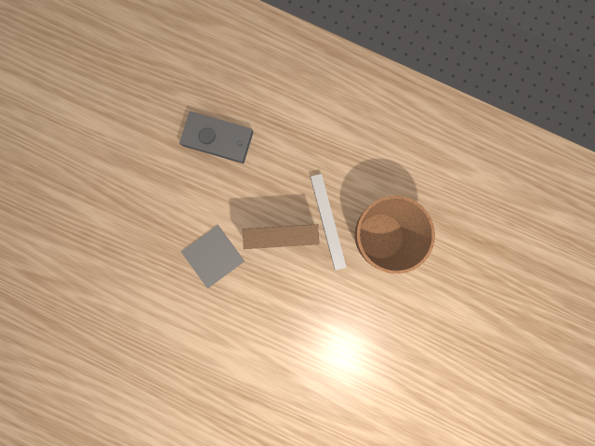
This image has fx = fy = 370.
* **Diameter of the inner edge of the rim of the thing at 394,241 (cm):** 9.3
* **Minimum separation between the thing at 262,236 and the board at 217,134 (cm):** 10.4
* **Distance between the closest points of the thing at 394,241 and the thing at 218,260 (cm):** 16.9
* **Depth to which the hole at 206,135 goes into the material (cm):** 0.5
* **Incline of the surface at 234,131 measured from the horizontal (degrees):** 0
